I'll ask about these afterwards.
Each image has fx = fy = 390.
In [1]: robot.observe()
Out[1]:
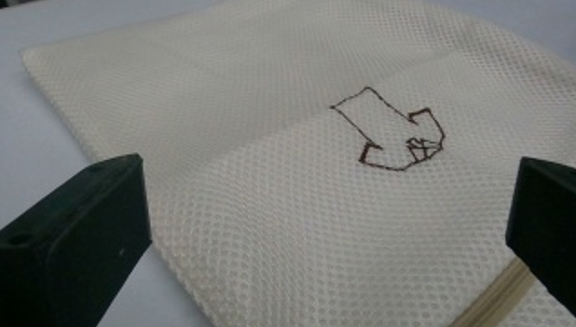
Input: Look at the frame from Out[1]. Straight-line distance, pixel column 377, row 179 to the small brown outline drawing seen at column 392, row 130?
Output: Approximately 1.5 inches.
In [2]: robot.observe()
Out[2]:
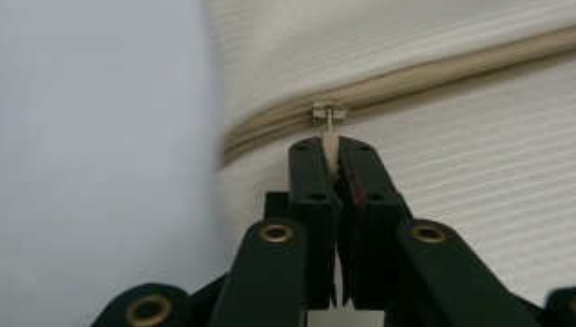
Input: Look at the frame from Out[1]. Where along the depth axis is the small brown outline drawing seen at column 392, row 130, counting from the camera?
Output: Approximately 8.5 inches.
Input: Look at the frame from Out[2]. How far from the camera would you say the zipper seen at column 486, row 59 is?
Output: Approximately 5.4 inches.
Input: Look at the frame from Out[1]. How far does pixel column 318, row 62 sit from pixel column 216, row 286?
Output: Approximately 7.1 inches.
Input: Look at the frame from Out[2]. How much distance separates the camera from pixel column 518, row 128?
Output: Approximately 4.9 inches.
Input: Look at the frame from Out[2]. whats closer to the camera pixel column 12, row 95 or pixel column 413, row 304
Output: Pixel column 413, row 304.
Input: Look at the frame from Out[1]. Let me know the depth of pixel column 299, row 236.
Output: Approximately 6.6 inches.
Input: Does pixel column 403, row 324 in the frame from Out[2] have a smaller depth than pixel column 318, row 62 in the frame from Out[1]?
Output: Yes.
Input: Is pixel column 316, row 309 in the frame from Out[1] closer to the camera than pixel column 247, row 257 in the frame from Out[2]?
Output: No.
